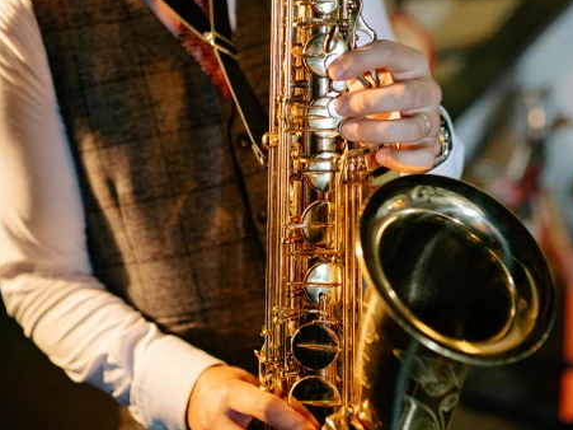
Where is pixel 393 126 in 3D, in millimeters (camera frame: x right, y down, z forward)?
(148, -122, 1104)

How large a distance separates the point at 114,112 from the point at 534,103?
2.75 m

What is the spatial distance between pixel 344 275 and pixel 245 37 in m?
0.45

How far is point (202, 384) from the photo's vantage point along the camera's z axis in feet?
3.94

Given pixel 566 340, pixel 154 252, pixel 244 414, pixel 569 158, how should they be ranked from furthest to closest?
pixel 569 158, pixel 566 340, pixel 154 252, pixel 244 414

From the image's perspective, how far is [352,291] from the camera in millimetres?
1246

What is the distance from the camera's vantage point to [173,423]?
4.09 ft

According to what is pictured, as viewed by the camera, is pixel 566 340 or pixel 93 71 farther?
pixel 566 340

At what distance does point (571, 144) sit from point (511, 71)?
2.21 ft

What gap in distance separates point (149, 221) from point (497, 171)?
115 inches

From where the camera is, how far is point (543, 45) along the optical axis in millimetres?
3854

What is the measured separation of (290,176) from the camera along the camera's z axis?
1251mm

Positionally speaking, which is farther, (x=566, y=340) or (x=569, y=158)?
(x=569, y=158)

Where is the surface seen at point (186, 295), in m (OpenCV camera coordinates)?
(-0.17, 0.13, 1.35)

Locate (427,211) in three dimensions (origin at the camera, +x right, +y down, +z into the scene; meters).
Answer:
(0.22, -0.01, 1.24)

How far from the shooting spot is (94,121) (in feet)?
4.23

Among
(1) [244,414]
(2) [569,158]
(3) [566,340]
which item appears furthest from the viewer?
(2) [569,158]

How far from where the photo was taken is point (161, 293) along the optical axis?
134 cm

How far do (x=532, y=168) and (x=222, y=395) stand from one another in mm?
2734

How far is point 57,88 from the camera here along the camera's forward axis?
4.20 feet

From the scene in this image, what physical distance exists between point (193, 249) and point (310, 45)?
1.29 ft

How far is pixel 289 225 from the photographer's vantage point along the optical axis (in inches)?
49.2

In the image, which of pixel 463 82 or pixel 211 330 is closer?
pixel 211 330
